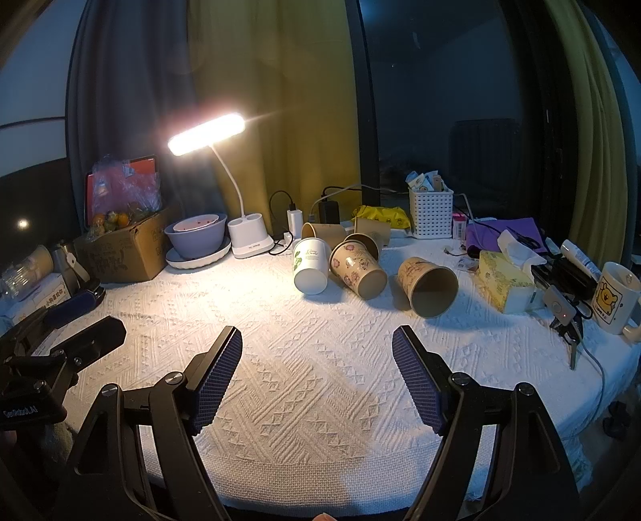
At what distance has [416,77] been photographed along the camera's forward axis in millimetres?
528

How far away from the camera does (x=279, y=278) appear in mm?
458

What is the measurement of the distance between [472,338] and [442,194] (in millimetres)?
361

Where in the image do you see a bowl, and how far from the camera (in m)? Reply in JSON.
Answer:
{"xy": [196, 237], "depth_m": 0.508}

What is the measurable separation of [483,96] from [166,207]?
109.0cm

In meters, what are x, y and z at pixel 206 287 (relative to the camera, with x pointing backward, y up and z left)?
(-0.444, -0.048, 0.214)

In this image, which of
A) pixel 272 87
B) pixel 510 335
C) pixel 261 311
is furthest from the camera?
pixel 272 87

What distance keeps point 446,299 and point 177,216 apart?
2.198 feet

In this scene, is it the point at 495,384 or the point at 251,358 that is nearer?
the point at 495,384

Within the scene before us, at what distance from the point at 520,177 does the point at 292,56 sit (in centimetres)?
96.8

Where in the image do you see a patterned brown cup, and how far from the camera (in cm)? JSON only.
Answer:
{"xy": [359, 271], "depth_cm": 35.3}

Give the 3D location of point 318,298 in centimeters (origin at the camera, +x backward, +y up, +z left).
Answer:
(-39.0, -5.6, -0.2)

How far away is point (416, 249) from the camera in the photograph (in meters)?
0.508

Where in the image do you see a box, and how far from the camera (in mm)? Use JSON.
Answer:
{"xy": [128, 253], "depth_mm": 438}

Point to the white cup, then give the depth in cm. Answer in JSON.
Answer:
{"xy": [309, 265], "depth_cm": 38.3}

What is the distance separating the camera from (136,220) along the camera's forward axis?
0.477m

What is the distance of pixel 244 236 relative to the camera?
0.587m

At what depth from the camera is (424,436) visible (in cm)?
16.3

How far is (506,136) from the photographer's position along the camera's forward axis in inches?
25.24

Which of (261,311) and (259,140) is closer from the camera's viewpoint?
(261,311)

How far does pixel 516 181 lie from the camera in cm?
73.3
